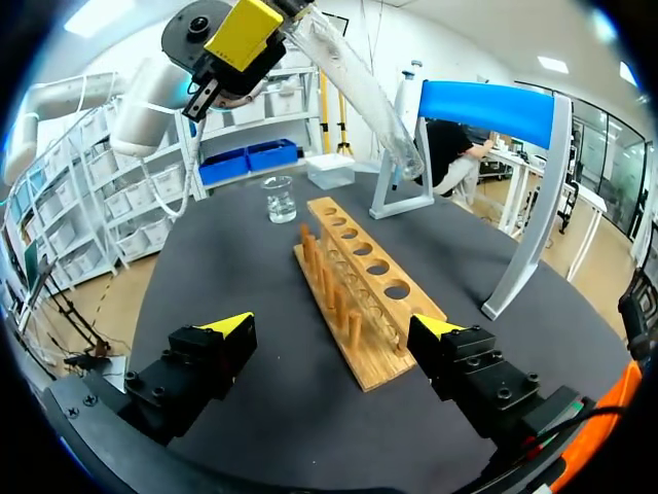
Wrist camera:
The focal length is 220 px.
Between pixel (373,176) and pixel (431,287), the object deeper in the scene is pixel (373,176).
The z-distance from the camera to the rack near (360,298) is 24.7 cm.
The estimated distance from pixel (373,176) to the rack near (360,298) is 47.4 cm.
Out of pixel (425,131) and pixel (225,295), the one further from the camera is pixel (425,131).
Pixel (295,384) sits 17.7 cm from the camera.
